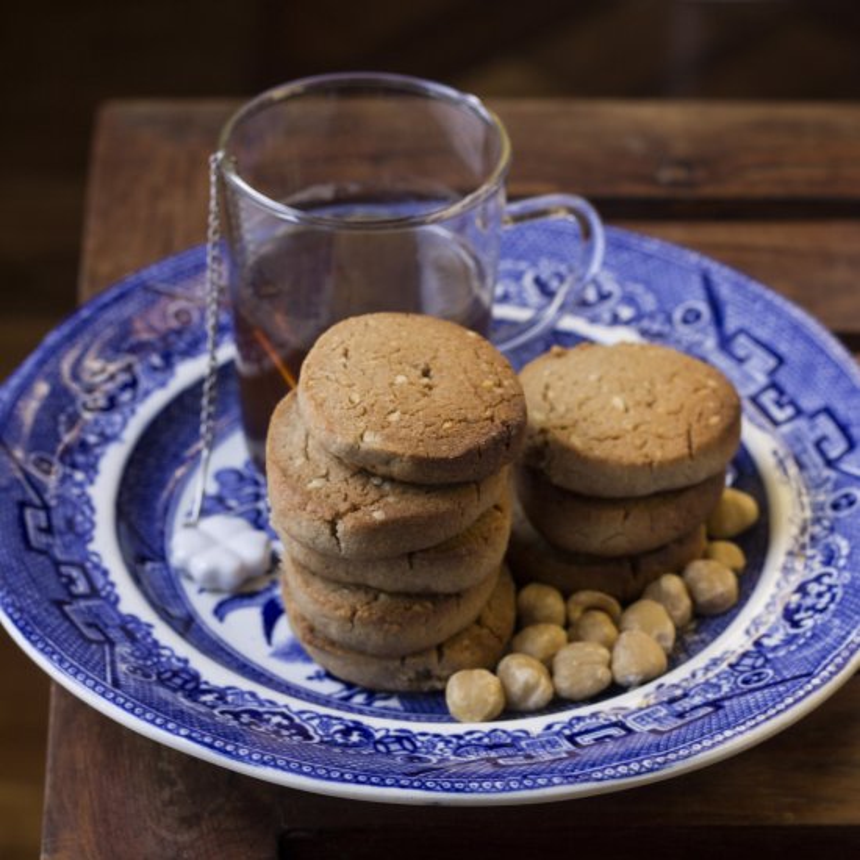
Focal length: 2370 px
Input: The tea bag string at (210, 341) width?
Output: 2 mm
